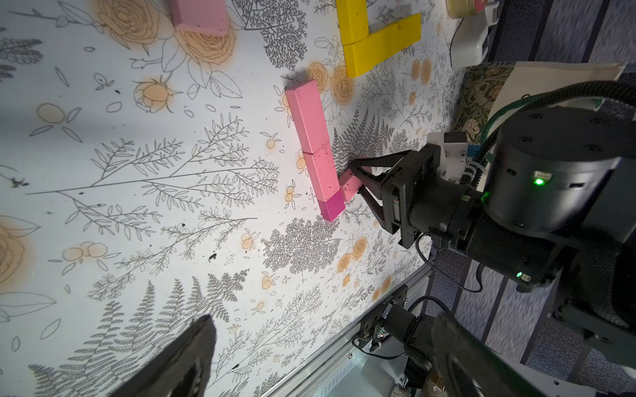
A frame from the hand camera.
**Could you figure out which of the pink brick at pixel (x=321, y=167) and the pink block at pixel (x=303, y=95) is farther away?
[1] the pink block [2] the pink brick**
[2]

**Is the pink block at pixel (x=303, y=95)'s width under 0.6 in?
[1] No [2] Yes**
[1]

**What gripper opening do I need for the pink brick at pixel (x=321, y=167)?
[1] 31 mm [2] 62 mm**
[1]

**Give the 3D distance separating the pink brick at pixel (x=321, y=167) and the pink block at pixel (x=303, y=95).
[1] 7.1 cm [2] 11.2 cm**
[1]

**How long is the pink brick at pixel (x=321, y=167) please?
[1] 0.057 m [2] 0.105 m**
[1]

